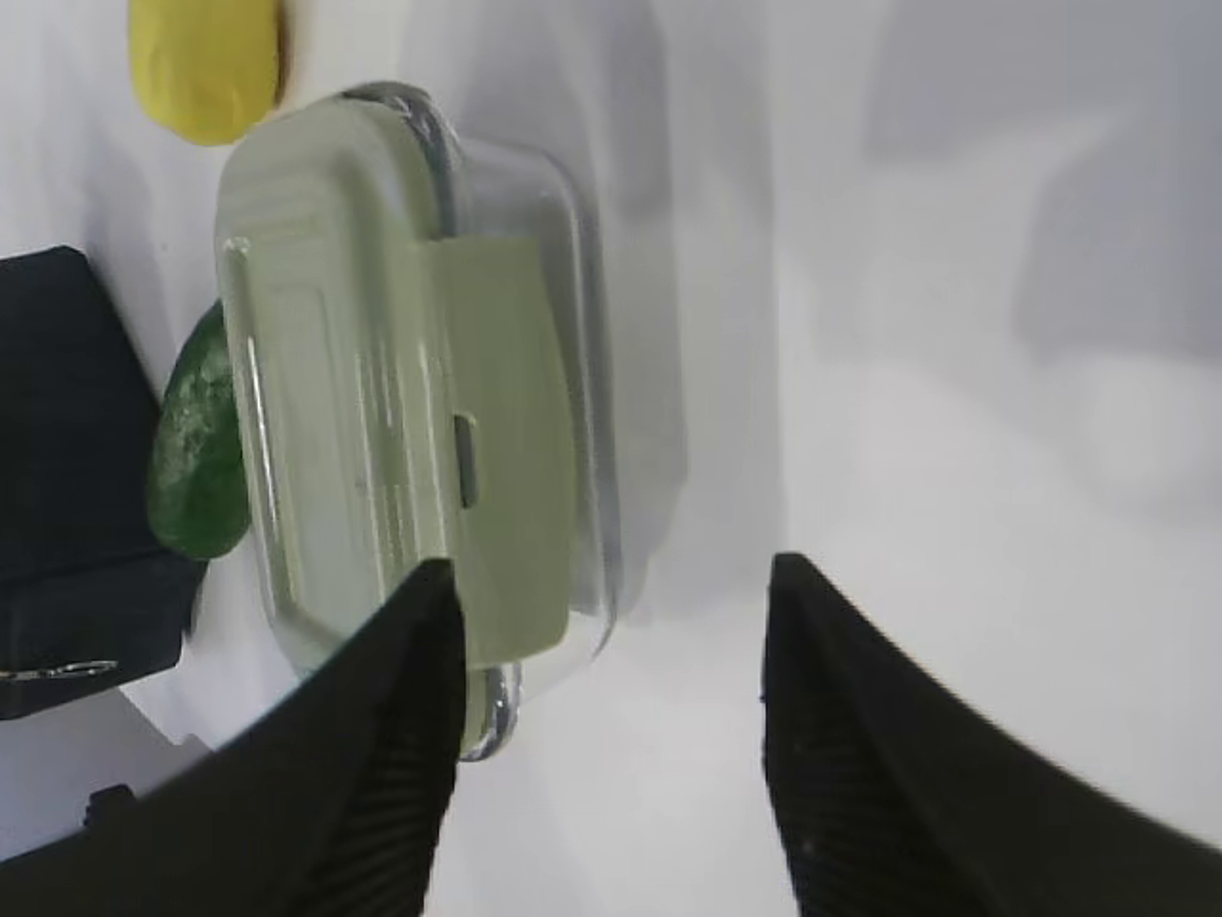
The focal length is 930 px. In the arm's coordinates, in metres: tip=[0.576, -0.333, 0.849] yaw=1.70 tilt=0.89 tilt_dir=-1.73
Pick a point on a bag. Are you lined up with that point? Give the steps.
Bag: pixel (67, 461)
Going straight down, the gripper lands at: (901, 518)
Offset right in the image ≈ -0.406 m
Offset up in the image ≈ -0.055 m (measured parallel to the ground, though from here the point appears above the landing spot)
Image right, in the arm's axes = (cos(yaw), sin(yaw)) = (cos(1.70), sin(1.70)) = (-0.129, 0.992)
Image up, in the arm's axes = (-sin(yaw), cos(yaw)) = (-0.992, -0.129)
Move = offset right × image right + offset up × image up = -0.406 × (-0.129, 0.992) + (-0.055) × (-0.992, -0.129) = (0.107, -0.396) m
Goal = tip + move = (0.576, -0.333) + (0.107, -0.396) = (0.683, -0.729) m
Length of the move = √(0.107² + (-0.396)²) = 0.410 m
Lined up (within 0.02 m)? 0.410 ≥ 0.02, so no
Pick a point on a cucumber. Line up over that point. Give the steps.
Cucumber: pixel (197, 449)
Going straight down, the gripper lands at: (901, 518)
Offset right in the image ≈ -0.271 m
Offset up in the image ≈ -0.029 m (measured parallel to the ground, though from here the point appears above the landing spot)
Image right, in the arm's axes = (cos(yaw), sin(yaw)) = (cos(1.70), sin(1.70)) = (-0.129, 0.992)
Image up, in the arm's axes = (-sin(yaw), cos(yaw)) = (-0.992, -0.129)
Move = offset right × image right + offset up × image up = -0.271 × (-0.129, 0.992) + (-0.029) × (-0.992, -0.129) = (0.064, -0.265) m
Goal = tip + move = (0.576, -0.333) + (0.064, -0.265) = (0.640, -0.598) m
Length of the move = √(0.064² + (-0.265)²) = 0.273 m
Already lined up (within 0.02 m)? 0.273 ≥ 0.02, so no
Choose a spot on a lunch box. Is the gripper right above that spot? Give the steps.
Lunch box: pixel (384, 383)
Going straight down, the gripper lands at: (901, 518)
Offset right in the image ≈ -0.076 m
Offset up in the image ≈ 0.022 m
Image right, in the arm's axes = (cos(yaw), sin(yaw)) = (cos(1.70), sin(1.70)) = (-0.129, 0.992)
Image up, in the arm's axes = (-sin(yaw), cos(yaw)) = (-0.992, -0.129)
Move = offset right × image right + offset up × image up = -0.076 × (-0.129, 0.992) + 0.022 × (-0.992, -0.129) = (-0.012, -0.078) m
Goal = tip + move = (0.576, -0.333) + (-0.012, -0.078) = (0.564, -0.411) m
Length of the move = √((-0.012)² + (-0.078)²) = 0.079 m
Lined up (within 0.02 m)? 0.079 ≥ 0.02, so no
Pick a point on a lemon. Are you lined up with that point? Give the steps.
Lemon: pixel (207, 65)
Going straight down, the gripper lands at: (901, 518)
Offset right in the image ≈ -0.235 m
Offset up in the image ≈ 0.101 m
Image right, in the arm's axes = (cos(yaw), sin(yaw)) = (cos(1.70), sin(1.70)) = (-0.129, 0.992)
Image up, in the arm's axes = (-sin(yaw), cos(yaw)) = (-0.992, -0.129)
Move = offset right × image right + offset up × image up = -0.235 × (-0.129, 0.992) + 0.101 × (-0.992, -0.129) = (-0.070, -0.246) m
Goal = tip + move = (0.576, -0.333) + (-0.070, -0.246) = (0.506, -0.579) m
Length of the move = √((-0.070)² + (-0.246)²) = 0.256 m
Lined up (within 0.02 m)? 0.256 ≥ 0.02, so no
